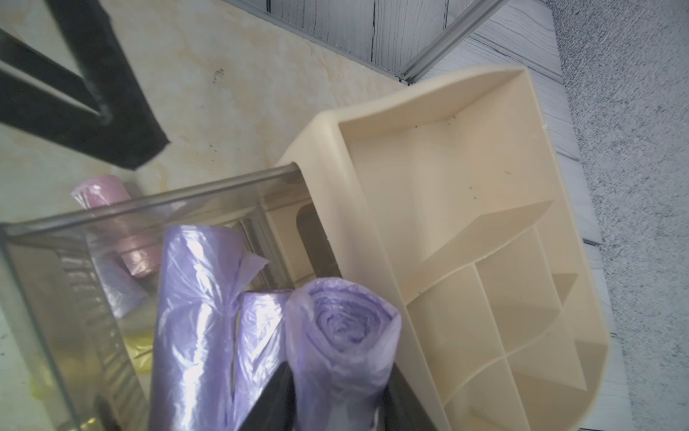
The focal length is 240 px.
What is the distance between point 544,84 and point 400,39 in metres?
0.277

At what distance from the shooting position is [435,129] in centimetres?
17.0

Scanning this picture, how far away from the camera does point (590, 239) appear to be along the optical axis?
0.366 metres

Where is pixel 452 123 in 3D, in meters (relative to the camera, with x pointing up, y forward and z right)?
(0.072, 0.178, 0.083)

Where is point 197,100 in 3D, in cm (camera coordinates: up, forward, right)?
(15.6, 31.7, -18.7)

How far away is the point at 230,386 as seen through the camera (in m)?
0.131

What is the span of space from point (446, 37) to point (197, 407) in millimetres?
645

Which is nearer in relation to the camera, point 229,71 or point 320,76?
point 229,71

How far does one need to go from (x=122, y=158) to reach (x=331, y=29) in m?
0.524

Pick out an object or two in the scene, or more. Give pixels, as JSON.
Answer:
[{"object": "purple roll", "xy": [343, 324]}]

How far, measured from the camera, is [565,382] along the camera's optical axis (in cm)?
15.3

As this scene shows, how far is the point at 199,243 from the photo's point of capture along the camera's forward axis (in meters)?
0.124

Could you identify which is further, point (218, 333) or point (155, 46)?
point (155, 46)

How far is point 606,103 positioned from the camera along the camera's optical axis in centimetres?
34.6

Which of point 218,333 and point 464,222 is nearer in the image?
point 218,333

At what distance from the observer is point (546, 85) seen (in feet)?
1.312

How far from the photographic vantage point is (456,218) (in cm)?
17.0

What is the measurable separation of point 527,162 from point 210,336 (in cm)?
21.8
